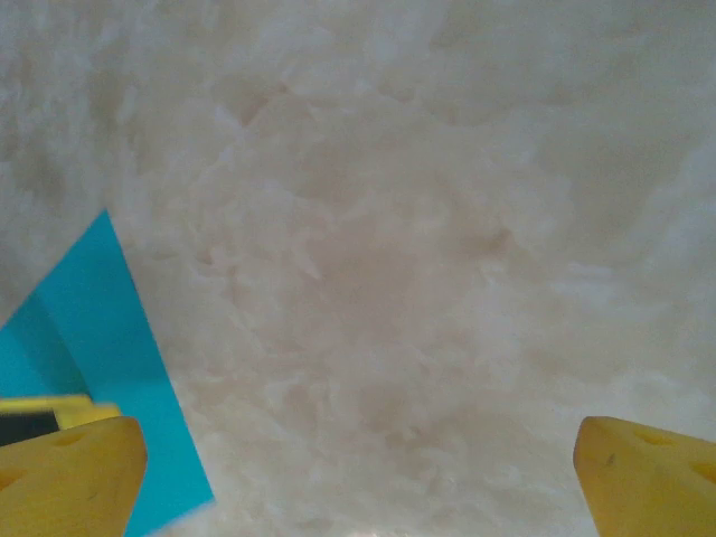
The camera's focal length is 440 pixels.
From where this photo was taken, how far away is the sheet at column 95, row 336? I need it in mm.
289 mm
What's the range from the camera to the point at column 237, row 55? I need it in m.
0.23 m
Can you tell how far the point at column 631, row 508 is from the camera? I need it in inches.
3 in
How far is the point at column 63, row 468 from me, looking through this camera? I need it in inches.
3 in
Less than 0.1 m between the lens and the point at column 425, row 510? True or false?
false
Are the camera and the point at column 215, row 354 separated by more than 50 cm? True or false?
false
